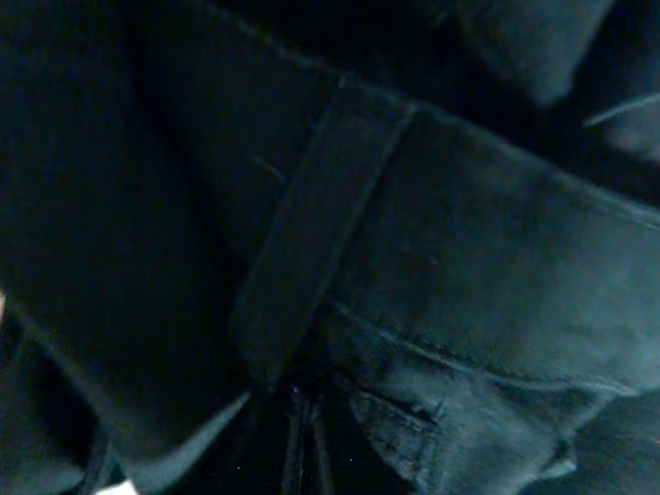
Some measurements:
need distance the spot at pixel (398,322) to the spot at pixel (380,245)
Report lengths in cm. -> 1.7
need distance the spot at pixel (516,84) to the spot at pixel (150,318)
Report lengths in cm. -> 9.0
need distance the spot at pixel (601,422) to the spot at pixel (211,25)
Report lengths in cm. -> 13.0
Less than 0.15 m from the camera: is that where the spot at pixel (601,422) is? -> Yes.
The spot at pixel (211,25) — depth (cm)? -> 9.4
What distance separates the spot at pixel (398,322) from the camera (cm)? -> 9.7
